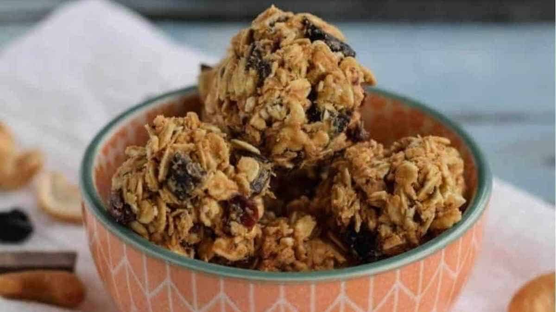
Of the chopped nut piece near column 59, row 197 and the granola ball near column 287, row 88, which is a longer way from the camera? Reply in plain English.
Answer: The chopped nut piece is farther.
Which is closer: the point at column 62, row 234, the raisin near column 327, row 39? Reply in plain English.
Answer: I'd say the raisin near column 327, row 39.
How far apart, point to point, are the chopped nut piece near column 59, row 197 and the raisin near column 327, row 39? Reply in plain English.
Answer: About 14.4 centimetres apart.
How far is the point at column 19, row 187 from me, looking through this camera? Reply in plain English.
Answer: Close to 48.8 centimetres.
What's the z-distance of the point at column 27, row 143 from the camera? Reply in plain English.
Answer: About 51.4 centimetres from the camera.
